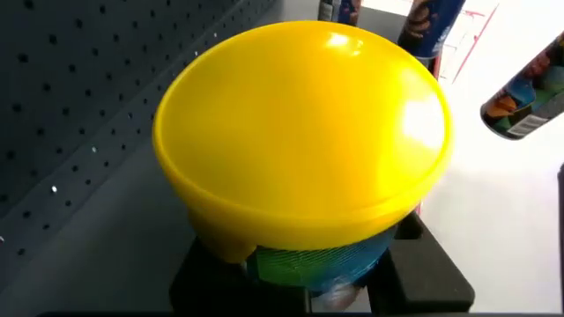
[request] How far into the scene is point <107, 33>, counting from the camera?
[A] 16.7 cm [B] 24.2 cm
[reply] B
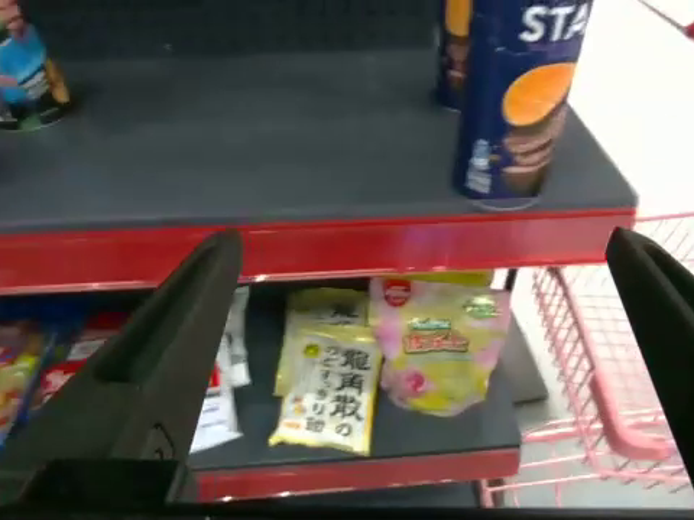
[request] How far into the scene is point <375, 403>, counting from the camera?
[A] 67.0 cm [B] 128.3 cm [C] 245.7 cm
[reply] A
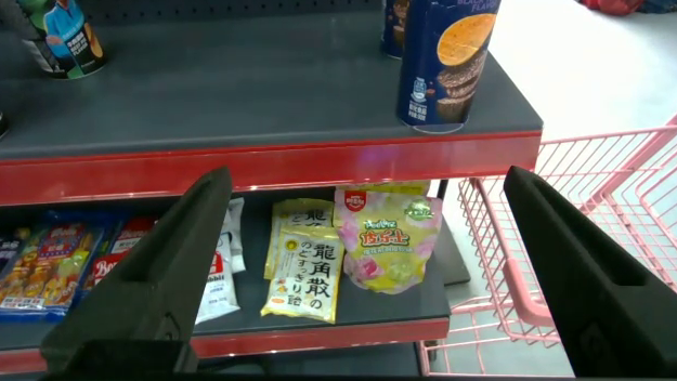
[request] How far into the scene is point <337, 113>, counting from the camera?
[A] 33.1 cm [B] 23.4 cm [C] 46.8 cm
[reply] A
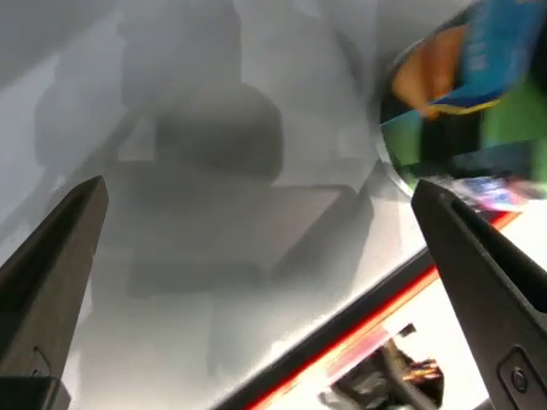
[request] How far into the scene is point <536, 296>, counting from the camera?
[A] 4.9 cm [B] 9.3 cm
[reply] B
